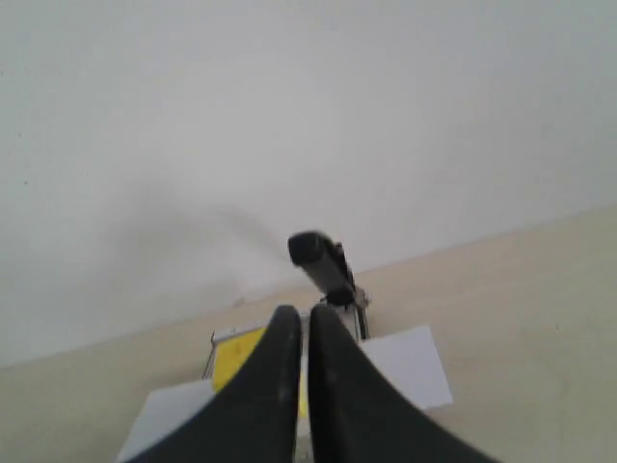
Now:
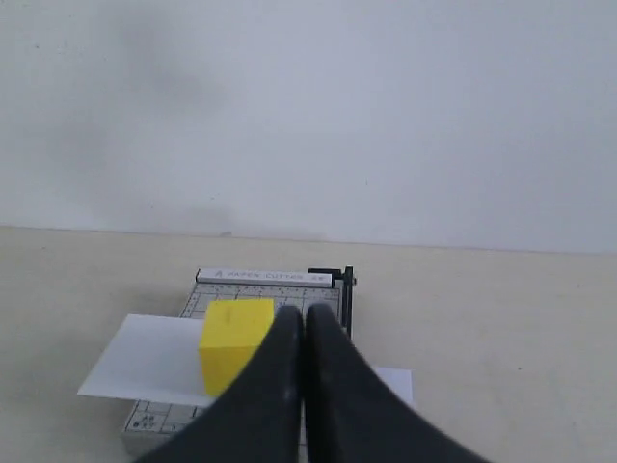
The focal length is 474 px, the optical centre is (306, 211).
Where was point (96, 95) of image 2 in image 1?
[87, 202]
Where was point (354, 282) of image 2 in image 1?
[367, 300]
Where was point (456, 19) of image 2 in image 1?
[381, 34]
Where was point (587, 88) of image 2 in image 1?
[523, 55]
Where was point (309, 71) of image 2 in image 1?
[269, 120]
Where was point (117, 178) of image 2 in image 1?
[123, 277]
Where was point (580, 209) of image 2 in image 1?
[568, 170]
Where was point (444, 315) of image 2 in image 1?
[467, 307]
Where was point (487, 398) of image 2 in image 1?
[529, 367]
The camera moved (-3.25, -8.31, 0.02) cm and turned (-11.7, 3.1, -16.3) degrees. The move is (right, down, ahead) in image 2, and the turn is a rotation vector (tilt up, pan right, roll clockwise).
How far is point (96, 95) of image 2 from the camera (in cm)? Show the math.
Match in image 1: (87, 202)
Lens distortion: small
Corrected for the turn = (87, 202) rotated by (11.7, -3.1, 16.3) degrees = (72, 33)
Disparity in y = 33 - 95 = -62 px
Pixels from centre = 33 - 211 = -178 px
Depth = (focal length * move down - pixels from centre * move ahead) / disparity = (474 * (-8.31) - (-178) * 0.02) / (-62) = (-3938.94 - (-3.56)) / (-62) = -3935.38 / (-62) = 63.5 cm
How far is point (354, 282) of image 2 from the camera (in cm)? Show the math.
Match in image 1: (367, 300)
Lens distortion: small
Corrected for the turn = (367, 300) rotated by (11.7, -3.1, 16.3) degrees = (327, 213)
Disparity in y = 213 - 282 = -69 px
Pixels from centre = 213 - 211 = 2 px
Depth = (focal length * move down - pixels from centre * move ahead) / disparity = (474 * (-8.31) - 2 * 0.02) / (-69) = (-3938.94 - 0.04) / (-69) = -3938.98 / (-69) = 57.1 cm
